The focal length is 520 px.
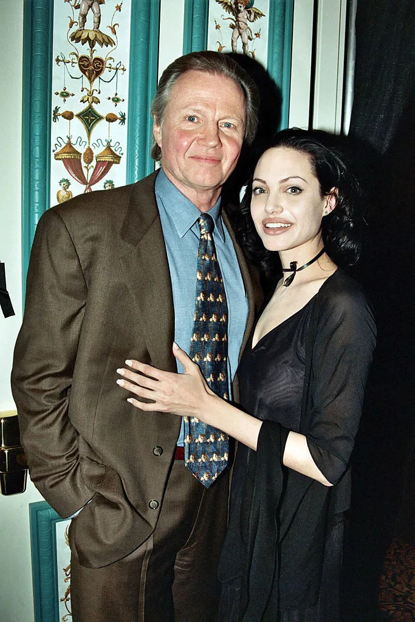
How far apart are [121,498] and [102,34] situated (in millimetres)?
1234

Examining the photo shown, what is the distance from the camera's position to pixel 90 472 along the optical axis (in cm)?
124

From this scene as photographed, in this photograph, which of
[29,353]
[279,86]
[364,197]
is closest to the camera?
[29,353]

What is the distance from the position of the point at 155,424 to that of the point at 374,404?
1.95ft

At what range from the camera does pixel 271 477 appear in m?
1.24

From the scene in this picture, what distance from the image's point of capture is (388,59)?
139 centimetres

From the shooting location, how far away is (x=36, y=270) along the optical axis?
121 cm

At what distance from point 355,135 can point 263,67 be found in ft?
1.27

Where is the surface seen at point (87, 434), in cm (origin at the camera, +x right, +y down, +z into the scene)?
(-28, 29, 124)

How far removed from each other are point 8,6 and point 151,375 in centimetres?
100

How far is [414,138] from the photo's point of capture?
130cm

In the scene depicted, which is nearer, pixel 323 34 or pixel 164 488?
pixel 164 488

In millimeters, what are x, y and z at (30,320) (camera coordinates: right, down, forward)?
(-412, 22, 1209)

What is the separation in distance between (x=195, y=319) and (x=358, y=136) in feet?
2.64

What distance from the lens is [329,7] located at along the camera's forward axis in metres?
1.73

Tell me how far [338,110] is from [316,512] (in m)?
1.28

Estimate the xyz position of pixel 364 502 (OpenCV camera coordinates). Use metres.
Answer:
(0.44, 0.54, 1.46)

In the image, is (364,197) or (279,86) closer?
(364,197)

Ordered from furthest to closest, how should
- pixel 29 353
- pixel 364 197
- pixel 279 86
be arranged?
1. pixel 279 86
2. pixel 364 197
3. pixel 29 353

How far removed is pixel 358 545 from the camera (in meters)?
1.47

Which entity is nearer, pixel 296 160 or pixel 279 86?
pixel 296 160

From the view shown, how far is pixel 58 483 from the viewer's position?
123cm

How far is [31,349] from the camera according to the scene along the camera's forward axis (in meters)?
1.21
